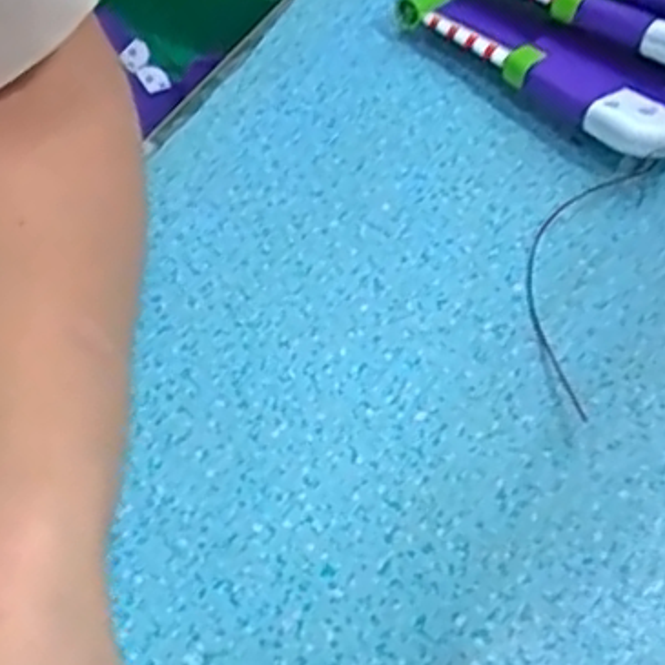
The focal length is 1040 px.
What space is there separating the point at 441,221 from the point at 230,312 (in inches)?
2.99

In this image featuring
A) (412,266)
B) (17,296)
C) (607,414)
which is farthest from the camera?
(412,266)

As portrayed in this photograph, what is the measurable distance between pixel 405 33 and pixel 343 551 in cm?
21.6

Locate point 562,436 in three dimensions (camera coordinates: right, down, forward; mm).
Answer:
(63, 28, 283)

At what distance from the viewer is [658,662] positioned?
0.24 meters

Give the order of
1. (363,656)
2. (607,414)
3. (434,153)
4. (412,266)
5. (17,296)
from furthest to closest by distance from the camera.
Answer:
(434,153) > (412,266) > (607,414) > (363,656) > (17,296)

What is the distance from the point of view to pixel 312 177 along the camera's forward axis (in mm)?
355

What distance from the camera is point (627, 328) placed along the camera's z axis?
304 millimetres

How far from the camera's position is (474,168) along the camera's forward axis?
35.1 centimetres

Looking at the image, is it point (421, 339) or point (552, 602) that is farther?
point (421, 339)

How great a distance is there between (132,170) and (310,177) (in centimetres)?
8.0

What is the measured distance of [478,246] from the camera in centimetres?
32.9

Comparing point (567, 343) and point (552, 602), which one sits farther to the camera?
point (567, 343)

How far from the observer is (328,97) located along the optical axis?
1.245ft

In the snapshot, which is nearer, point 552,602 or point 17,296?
point 17,296

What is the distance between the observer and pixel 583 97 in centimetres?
34.1

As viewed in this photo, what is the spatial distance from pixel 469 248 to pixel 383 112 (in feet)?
0.24

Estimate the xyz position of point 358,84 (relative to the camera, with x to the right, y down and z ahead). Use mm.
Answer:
(10, -92, 384)

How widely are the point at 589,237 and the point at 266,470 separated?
12.7 cm

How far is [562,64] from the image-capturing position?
0.35 meters

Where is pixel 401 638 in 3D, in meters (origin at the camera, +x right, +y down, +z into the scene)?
(0.017, 0.074, 0.254)

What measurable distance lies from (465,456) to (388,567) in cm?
3.8

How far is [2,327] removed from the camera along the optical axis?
0.22m
